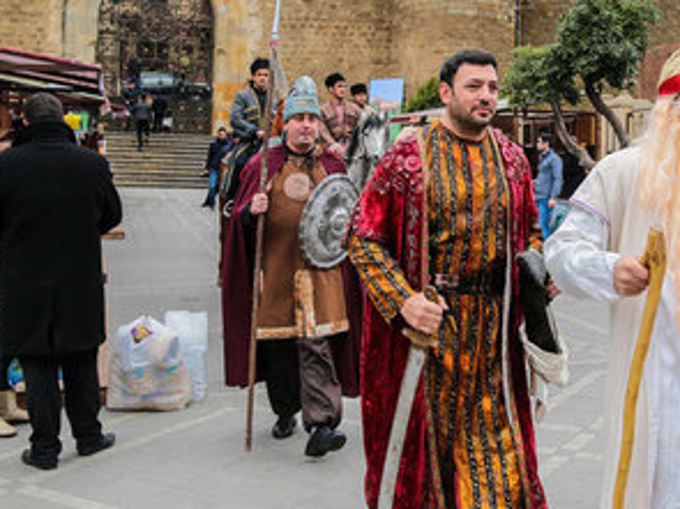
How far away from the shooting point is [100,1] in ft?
78.3

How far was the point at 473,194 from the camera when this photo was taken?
2.97m

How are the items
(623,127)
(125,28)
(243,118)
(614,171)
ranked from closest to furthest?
1. (614,171)
2. (243,118)
3. (623,127)
4. (125,28)

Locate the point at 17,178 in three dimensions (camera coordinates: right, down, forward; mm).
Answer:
(-1605, -392, 4509)

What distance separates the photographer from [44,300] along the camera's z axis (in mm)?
4564

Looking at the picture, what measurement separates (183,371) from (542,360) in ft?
11.2

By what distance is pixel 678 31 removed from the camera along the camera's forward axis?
1083 inches

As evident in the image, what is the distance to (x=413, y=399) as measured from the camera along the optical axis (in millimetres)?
3006

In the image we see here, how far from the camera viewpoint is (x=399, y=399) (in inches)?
120

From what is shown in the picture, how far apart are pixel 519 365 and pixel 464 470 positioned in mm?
412

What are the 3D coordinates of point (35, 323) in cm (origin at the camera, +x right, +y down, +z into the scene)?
(-151, 33, 455)

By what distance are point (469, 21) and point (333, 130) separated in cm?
1703

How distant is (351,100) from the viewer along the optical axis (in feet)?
34.4

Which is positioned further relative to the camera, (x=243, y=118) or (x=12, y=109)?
(x=12, y=109)

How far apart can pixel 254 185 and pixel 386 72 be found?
870 inches

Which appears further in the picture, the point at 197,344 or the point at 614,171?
the point at 197,344

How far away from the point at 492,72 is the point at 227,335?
2.51 m

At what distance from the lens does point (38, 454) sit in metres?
4.66

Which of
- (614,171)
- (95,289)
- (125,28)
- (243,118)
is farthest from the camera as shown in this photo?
(125,28)

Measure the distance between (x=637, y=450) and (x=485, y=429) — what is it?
0.72 m

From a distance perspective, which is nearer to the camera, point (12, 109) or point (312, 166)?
point (312, 166)

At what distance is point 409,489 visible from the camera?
314 centimetres

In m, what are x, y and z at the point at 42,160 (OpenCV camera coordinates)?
(-1.50, -0.49, 4.56)
